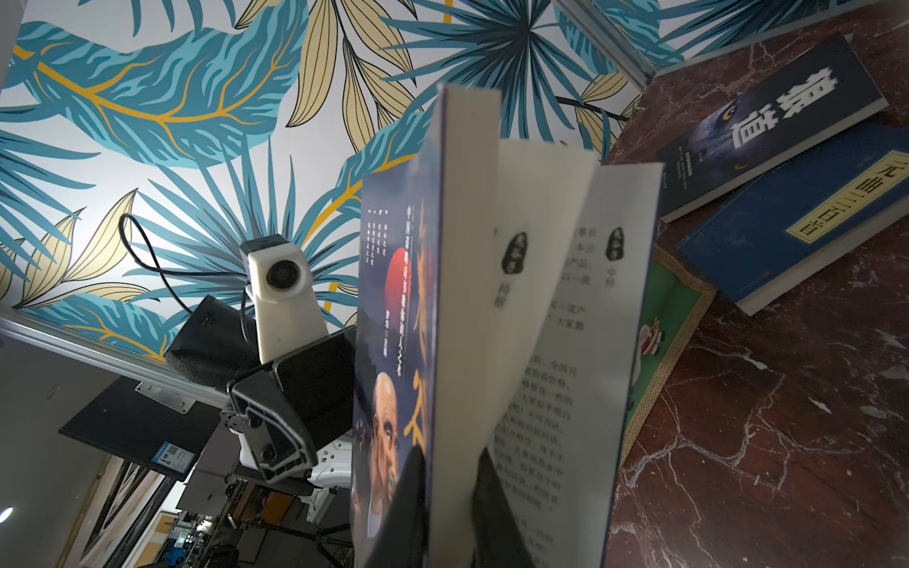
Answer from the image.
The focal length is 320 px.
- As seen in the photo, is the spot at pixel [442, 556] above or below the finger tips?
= below
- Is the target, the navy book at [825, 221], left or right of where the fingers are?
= right
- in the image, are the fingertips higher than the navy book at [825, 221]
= no
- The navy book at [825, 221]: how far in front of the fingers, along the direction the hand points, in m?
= 0.240
